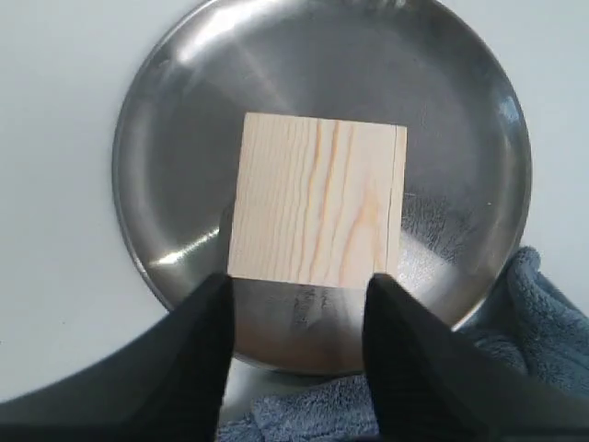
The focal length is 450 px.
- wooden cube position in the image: (317, 207)
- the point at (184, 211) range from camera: 292 millimeters.
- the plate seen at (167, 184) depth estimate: 295 millimeters.
